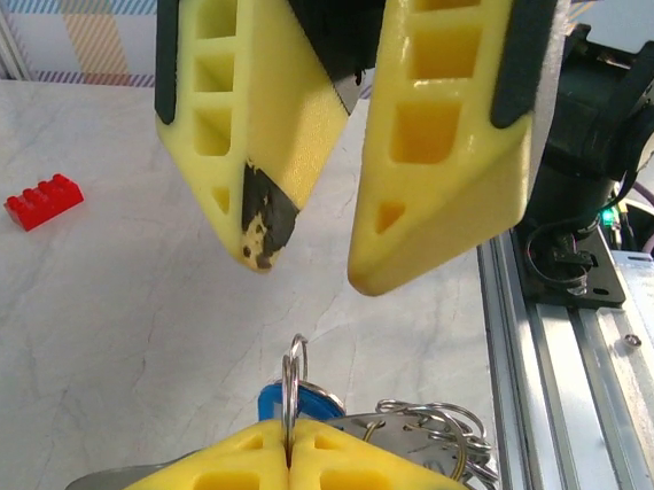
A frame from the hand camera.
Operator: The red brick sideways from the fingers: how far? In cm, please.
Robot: 23.3 cm to the left.
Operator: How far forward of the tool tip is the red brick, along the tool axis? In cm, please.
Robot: 35.3 cm.
